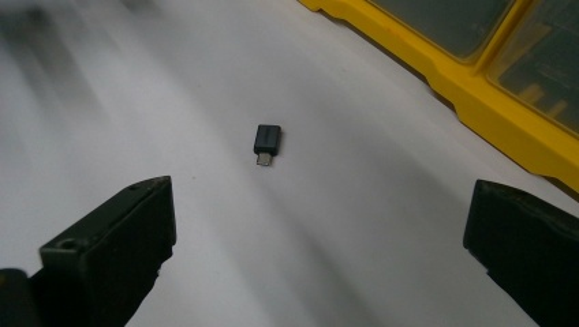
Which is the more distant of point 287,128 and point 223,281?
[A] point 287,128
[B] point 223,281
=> [A] point 287,128
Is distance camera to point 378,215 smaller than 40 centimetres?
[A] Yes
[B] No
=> [A] Yes
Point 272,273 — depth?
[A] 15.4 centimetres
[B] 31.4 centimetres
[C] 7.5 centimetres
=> [A] 15.4 centimetres
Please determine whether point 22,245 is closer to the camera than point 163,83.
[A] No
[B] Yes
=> [B] Yes
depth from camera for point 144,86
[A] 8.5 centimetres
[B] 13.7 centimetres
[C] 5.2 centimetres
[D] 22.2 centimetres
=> [D] 22.2 centimetres
